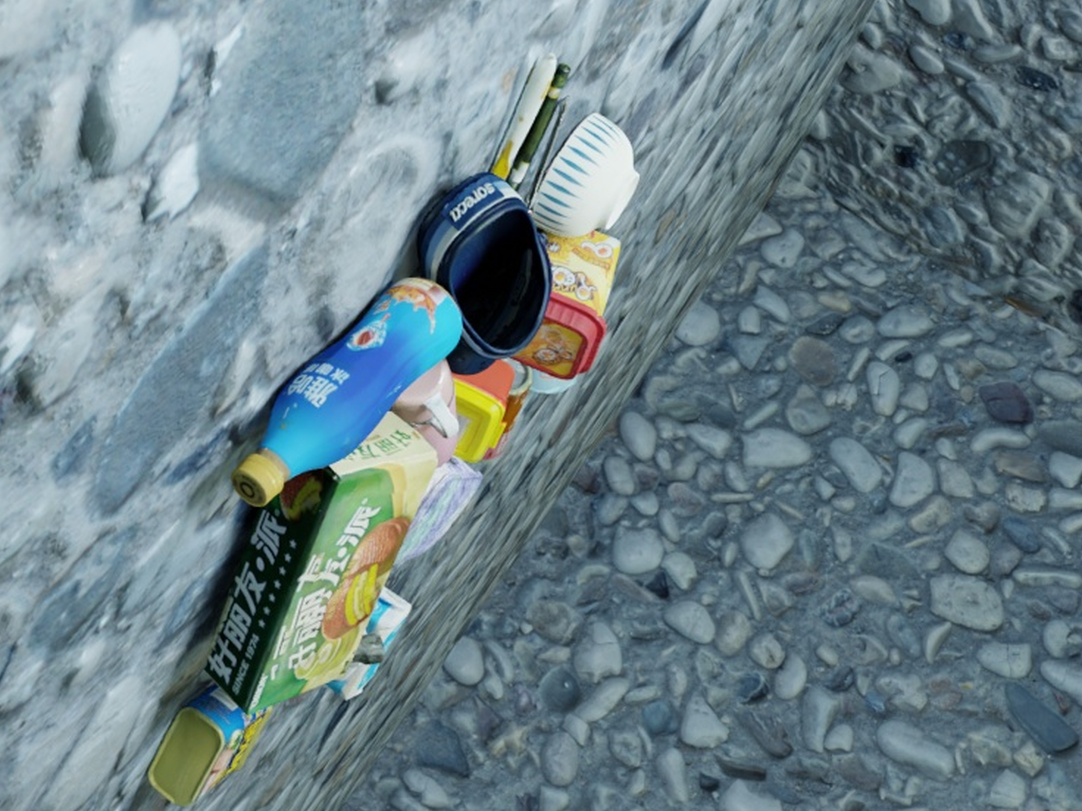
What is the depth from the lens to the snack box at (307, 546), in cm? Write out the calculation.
Edges: (387, 416), (256, 711)
True span across the view ≈ 25.1 cm
Apparent span = √((387 − 256)² + (711 − 416)²) = 323 px
Focal length ≈ 1350 px
Distance = focal length × true span / apparent span = 1350 × 25.1 / 323 = 104.9 cm
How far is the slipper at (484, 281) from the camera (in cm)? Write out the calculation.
Edges: (460, 182), (513, 356)
True span across the view ≈ 14.0 cm
Apparent span = √((513 − 460)² + (356 − 182)²) = 182 px
Distance = focal length × true span / apparent span = 1350 × 14.0 / 182 = 103.8 cm
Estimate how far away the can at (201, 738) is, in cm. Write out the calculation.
Edges: (230, 697), (171, 803)
True span across the view ≈ 10.8 cm
Apparent span = √((230 − 171)² + (803 − 697)²) = 121 px
Distance = focal length × true span / apparent span = 1350 × 10.8 / 121 = 120.5 cm
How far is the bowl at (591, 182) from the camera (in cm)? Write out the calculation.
Edges: (617, 125), (547, 234)
True span across the view ≈ 12.0 cm
Apparent span = √((617 − 547)² + (234 − 125)²) = 130 px
Distance = focal length × true span / apparent span = 1350 × 12.0 / 130 = 124.6 cm
